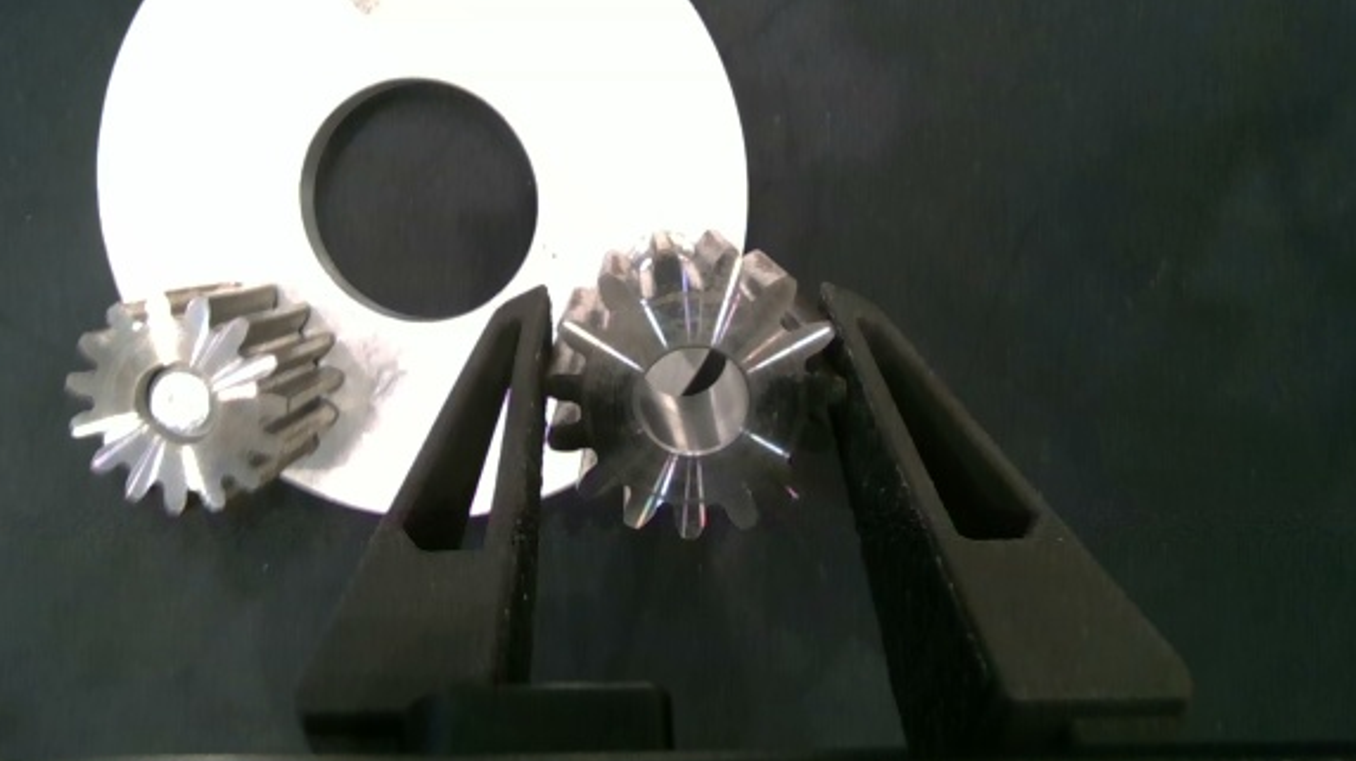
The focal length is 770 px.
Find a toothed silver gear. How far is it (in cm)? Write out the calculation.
Pixel: (205, 389)
Endpoints: (193, 290), (219, 509)
Apparent size = √((219 - 193)² + (509 - 290)²) = 221 px
Physical size ≈ 4.0 cm
Distance = focal length · physical size / apparent size = 770 · 4.0 / 221 = 13.9 cm
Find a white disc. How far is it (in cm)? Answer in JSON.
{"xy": [529, 13], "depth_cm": 15.6}
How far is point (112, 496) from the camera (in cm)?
18.2
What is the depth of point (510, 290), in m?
0.164
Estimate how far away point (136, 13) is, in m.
0.164
